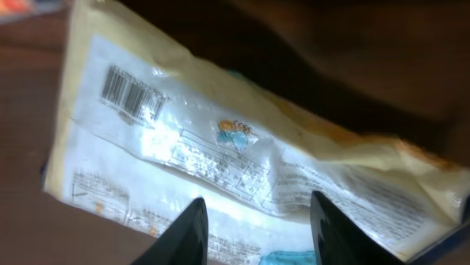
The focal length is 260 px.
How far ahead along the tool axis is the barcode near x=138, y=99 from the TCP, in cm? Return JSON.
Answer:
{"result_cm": 5.5}
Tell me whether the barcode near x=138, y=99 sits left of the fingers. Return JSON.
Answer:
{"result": true}
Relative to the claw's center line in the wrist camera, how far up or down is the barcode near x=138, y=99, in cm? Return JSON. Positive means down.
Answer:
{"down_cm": -2.5}
